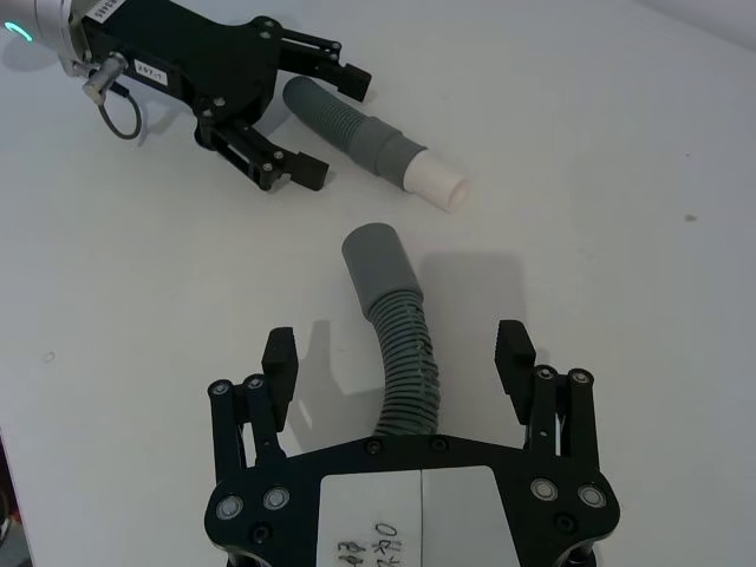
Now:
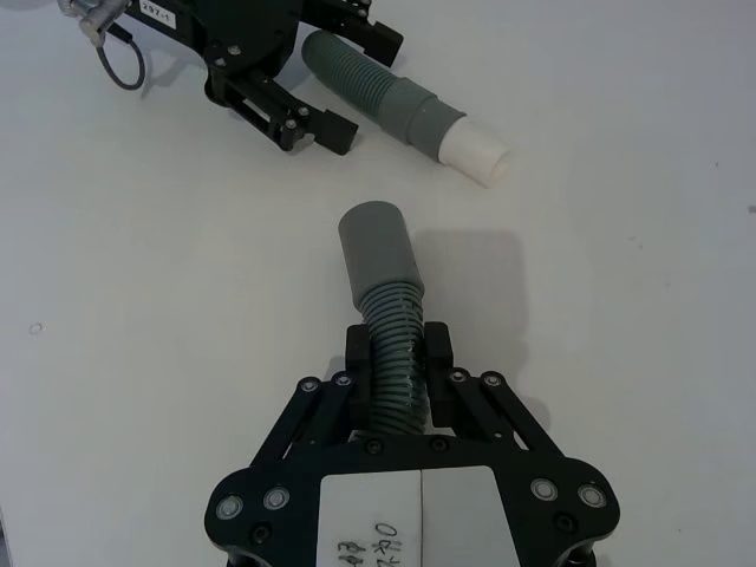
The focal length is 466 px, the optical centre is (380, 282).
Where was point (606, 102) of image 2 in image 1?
[554, 130]
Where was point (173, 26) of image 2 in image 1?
[164, 83]
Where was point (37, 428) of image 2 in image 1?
[50, 447]
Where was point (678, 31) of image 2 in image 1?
[616, 64]
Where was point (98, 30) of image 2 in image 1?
[99, 91]
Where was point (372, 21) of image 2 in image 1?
[343, 64]
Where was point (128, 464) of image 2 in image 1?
[132, 475]
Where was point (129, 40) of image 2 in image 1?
[126, 94]
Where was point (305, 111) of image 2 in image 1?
[280, 155]
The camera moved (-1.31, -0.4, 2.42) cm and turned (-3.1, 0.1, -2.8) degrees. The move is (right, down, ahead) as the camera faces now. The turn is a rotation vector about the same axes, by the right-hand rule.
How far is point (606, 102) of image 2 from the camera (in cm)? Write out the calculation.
In image 1: (554, 130)
Lens distortion: small
Without the rotation = (554, 130) rotated by (3.1, -0.1, 2.8) degrees = (564, 111)
Parallax in x = 564 - 606 = -42 px
Pixels from centre = 564 - 380 = 184 px
Depth = (focal length × move right - pixels from centre × move ahead) / parallax = (466 × (-1.31) - 184 × 2.42) / (-42) = (-610.46 - 445.28) / (-42) = -1055.74 / (-42) = 25.1 cm
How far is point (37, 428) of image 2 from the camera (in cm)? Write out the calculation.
In image 1: (50, 447)
Lens distortion: small
Without the rotation = (50, 447) rotated by (3.1, -0.1, 2.8) degrees = (47, 403)
Parallax in y = 403 - 428 = -25 px
Pixels from centre = 403 - 282 = 121 px
Depth = (focal length × move down - pixels from centre × move ahead) / parallax = (466 × (-0.4) - 121 × 2.42) / (-25) = (-186.4 - 292.82) / (-25) = -479.22 / (-25) = 19.2 cm
